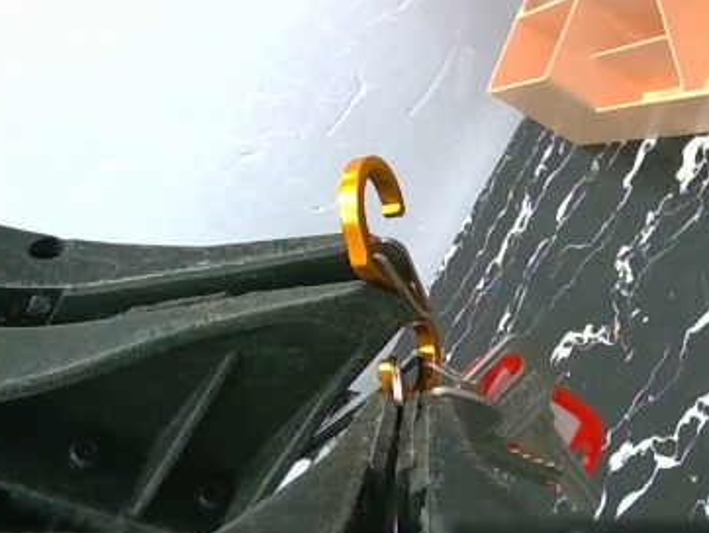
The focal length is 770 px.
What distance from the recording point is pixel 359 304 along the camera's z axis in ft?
0.483

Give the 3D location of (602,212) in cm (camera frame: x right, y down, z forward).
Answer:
(17.7, -3.9, 53.7)

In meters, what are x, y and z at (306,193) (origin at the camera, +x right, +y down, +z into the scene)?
(-0.043, -0.067, 0.732)

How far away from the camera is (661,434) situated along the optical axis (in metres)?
0.402

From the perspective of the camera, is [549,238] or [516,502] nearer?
[516,502]

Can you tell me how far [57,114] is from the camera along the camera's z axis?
67.6cm

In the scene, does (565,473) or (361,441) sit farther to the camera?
(565,473)

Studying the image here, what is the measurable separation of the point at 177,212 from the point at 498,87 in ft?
1.039

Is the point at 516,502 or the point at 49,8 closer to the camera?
the point at 516,502

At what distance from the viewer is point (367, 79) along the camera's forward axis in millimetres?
705

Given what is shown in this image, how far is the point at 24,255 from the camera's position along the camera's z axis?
0.583ft

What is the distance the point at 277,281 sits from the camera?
0.516 feet

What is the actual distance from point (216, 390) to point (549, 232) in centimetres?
46.9

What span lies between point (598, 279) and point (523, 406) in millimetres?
375

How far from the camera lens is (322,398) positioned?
0.163 meters

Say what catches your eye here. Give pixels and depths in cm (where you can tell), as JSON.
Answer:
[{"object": "red-headed key", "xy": [561, 406]}, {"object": "silver key blade", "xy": [508, 414], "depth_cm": 15.5}]

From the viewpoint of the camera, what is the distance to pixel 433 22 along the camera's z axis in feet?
2.282

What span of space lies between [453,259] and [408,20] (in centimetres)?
21.7
